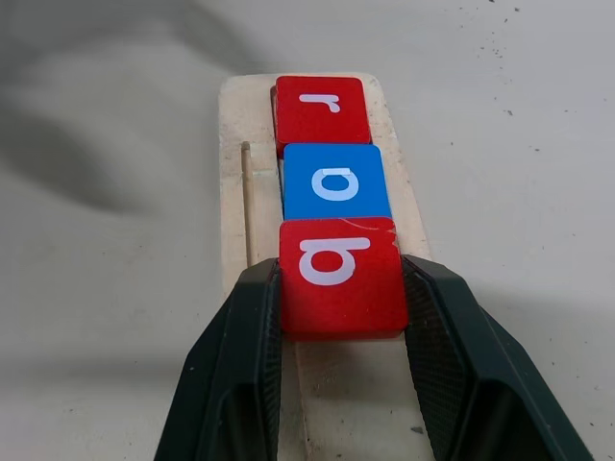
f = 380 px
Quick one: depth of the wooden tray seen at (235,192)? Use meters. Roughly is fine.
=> 0.11 m
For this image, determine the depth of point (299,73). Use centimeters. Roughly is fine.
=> 15 cm
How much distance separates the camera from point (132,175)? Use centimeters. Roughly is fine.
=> 12 cm
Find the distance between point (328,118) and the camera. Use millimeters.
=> 118 mm
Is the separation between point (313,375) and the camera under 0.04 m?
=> nope
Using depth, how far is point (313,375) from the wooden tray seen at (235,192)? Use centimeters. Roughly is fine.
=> 5 cm
